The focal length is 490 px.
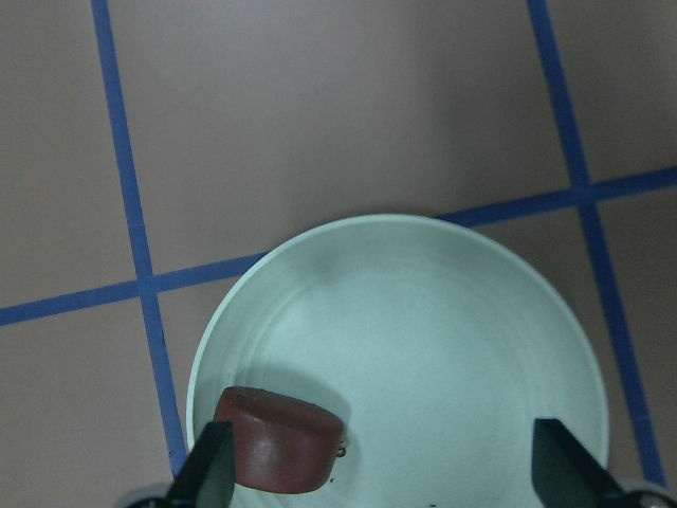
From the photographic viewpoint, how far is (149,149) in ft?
0.904

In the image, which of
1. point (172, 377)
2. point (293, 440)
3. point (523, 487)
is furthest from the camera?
point (172, 377)

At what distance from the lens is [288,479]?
8.59 inches

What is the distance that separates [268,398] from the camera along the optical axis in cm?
23.5

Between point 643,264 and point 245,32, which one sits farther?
point 245,32

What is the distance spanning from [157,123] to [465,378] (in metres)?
0.218

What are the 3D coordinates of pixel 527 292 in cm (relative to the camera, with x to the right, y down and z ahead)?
(9.0, 1.9, 23.9)

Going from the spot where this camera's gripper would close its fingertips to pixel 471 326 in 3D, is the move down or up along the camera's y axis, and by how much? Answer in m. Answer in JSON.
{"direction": "up", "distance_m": 0.021}

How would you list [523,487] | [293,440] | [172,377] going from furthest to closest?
[172,377]
[523,487]
[293,440]

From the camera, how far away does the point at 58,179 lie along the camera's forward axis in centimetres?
28.0

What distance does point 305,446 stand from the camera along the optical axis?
0.722ft

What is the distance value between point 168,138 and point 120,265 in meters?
0.076

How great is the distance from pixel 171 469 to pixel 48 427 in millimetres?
76

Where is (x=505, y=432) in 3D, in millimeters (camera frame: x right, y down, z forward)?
(82, 90, 246)

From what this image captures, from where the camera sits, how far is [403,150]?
26.2 centimetres

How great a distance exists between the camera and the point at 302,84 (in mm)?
269

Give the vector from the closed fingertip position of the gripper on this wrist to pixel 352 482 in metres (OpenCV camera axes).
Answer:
(-0.007, 0.060, 0.093)

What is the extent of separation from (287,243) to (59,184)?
0.145 meters

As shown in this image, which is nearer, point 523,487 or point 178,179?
point 523,487

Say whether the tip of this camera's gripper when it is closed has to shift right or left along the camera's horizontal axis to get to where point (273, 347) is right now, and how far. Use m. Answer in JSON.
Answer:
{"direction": "left", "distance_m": 0.049}

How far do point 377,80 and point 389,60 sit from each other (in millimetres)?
13

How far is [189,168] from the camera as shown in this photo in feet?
0.894

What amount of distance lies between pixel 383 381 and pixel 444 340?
38mm

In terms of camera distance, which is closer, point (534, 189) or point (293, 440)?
point (293, 440)

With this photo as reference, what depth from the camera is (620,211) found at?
0.250 meters

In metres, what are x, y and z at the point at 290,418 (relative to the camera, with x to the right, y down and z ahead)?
(-0.024, 0.076, 0.225)

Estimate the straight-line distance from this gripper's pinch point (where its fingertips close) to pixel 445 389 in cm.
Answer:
10.0
